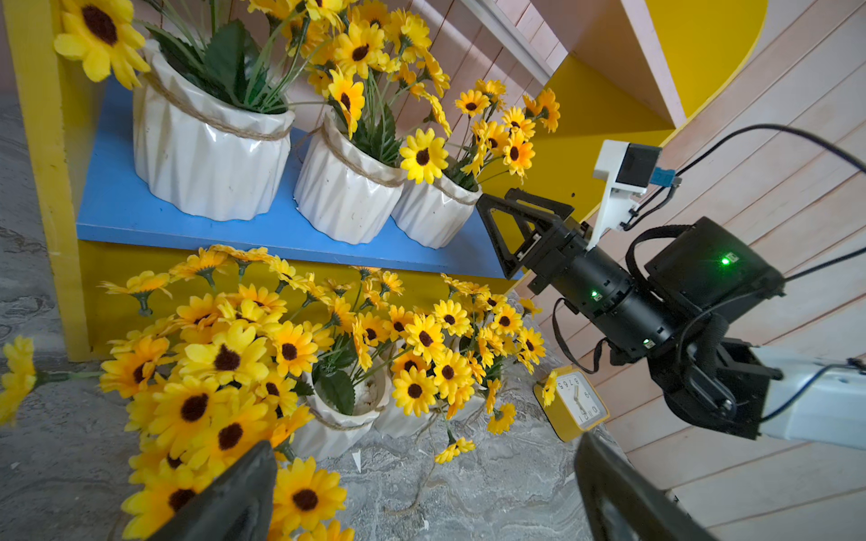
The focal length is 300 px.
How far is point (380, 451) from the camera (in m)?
0.330
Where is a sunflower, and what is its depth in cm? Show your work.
Location: (425, 153)
Opposite edges: (402, 156), (447, 156)
Size in pixels = 447 - 402 = 45 px
Actual size: about 3.5 cm
Depth = focal length * actual size / size in pixels = 300 * 3.5 / 45 = 23.3 cm
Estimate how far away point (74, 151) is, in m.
0.157
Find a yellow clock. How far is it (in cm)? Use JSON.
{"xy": [575, 410], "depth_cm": 53.7}
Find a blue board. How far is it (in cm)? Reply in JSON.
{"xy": [122, 215], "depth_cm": 18.6}
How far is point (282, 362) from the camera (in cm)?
18.5
